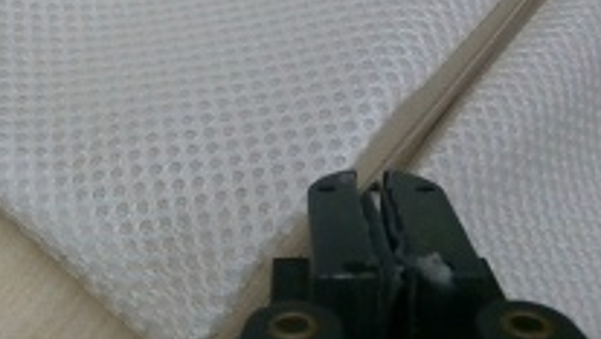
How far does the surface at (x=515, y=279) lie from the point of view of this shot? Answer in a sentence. That's 15.7 centimetres.
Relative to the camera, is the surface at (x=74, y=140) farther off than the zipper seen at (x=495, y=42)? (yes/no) no
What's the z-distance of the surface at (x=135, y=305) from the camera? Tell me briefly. Somewhere near 13.5 centimetres.
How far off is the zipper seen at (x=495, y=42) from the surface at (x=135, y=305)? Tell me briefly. Estimated: 13.2 centimetres.
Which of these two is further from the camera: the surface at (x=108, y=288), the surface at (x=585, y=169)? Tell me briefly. Probably the surface at (x=585, y=169).
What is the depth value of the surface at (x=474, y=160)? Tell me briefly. Close to 16.7 centimetres.
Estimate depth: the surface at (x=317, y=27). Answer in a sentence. The depth is 17.7 centimetres.
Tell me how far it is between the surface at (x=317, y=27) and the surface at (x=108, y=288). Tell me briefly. Around 9.0 centimetres, point to point.
